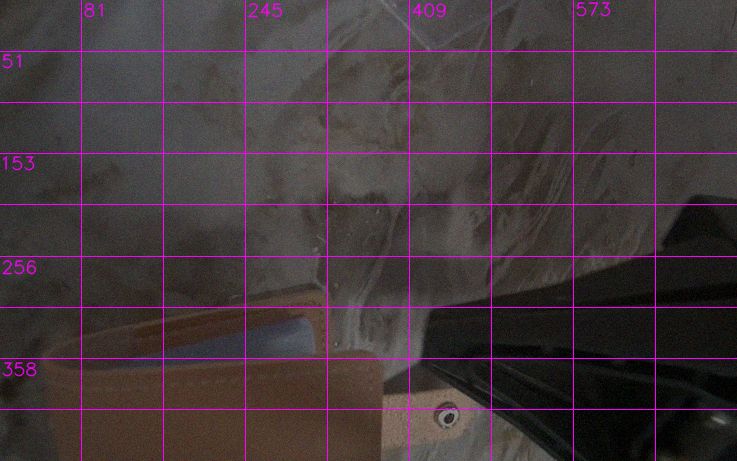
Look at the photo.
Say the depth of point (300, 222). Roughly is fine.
13 centimeters

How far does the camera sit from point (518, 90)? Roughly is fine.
18 centimeters

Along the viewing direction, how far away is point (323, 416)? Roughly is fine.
9 centimeters

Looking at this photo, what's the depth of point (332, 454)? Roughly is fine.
9 centimeters

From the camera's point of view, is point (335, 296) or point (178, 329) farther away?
point (335, 296)

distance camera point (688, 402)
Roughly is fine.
10 centimeters

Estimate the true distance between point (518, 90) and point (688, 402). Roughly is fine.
12 centimeters

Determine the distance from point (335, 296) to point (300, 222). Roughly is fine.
3 centimeters

